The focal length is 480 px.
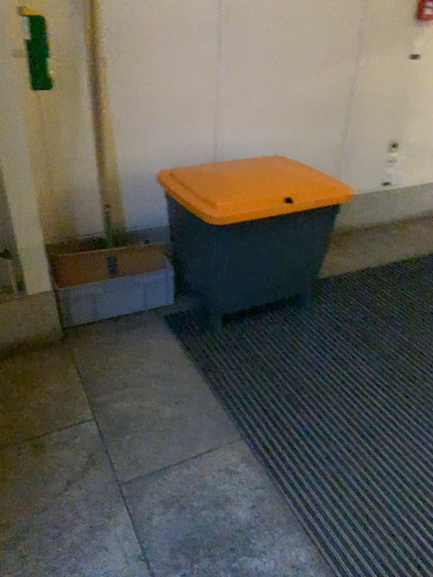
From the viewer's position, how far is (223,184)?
86.3 inches

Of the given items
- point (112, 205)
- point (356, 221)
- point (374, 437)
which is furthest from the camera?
point (356, 221)

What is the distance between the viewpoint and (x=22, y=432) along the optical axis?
5.96ft

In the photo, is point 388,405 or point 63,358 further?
point 63,358

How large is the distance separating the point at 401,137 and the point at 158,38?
182 centimetres

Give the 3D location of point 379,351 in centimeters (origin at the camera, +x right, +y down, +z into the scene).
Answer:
(79, 34, 232)

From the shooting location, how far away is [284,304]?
2600mm

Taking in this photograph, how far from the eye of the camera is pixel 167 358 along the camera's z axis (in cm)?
223

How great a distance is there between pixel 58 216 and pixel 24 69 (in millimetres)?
711

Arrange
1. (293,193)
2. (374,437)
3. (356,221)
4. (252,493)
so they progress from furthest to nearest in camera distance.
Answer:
(356,221) > (293,193) > (374,437) > (252,493)

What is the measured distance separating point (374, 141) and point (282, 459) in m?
2.27

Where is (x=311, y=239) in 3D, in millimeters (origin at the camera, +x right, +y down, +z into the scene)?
(465, -211, 2328)

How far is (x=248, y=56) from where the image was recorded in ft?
8.27

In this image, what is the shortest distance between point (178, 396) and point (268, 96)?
1724 millimetres

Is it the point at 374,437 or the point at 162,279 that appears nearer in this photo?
the point at 374,437

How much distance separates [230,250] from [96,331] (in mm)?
800

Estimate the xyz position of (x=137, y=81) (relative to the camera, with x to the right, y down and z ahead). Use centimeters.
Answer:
(-38, -98, 234)

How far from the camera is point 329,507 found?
5.21 feet

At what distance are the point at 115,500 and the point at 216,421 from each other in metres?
0.50

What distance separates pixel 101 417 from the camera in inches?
74.8

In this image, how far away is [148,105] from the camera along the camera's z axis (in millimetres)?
2424

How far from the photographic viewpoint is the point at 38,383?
2.05 meters

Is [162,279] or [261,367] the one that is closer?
[261,367]
